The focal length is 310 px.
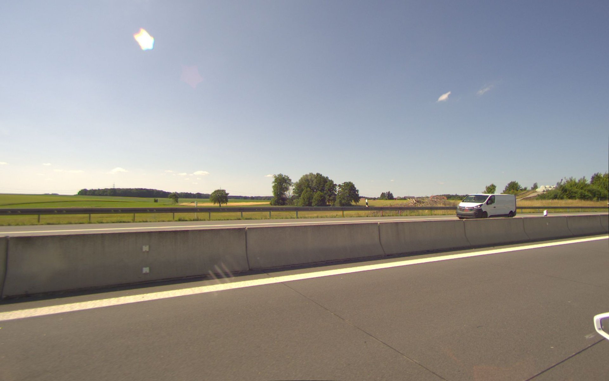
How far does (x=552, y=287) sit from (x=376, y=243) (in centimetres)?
350

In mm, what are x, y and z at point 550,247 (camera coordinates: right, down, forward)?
(7173, 1536, 9201)

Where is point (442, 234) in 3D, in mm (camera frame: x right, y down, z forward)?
(3979, 1161, 9165)

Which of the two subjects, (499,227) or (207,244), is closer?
(207,244)

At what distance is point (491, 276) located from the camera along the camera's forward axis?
5739mm

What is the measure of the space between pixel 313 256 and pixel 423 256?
2.77 metres

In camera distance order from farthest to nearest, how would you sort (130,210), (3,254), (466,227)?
(130,210)
(466,227)
(3,254)

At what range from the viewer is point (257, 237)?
6.28 m

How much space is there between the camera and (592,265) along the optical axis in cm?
677

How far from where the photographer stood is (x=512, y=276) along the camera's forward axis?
18.9 ft

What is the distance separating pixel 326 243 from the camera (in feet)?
23.2

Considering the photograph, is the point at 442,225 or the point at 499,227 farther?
the point at 499,227

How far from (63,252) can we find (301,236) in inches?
162

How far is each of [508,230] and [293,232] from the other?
28.0 ft

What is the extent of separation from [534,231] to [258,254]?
11.0 m

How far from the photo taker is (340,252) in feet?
23.3

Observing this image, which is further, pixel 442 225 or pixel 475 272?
pixel 442 225

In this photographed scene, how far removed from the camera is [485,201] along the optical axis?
76.8 ft

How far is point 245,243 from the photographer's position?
616cm

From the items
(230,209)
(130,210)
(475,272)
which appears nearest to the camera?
(475,272)

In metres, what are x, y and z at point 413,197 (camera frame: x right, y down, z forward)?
(17.81, 0.78, 52.09)

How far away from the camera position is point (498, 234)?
34.3ft

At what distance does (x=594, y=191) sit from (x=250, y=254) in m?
94.7
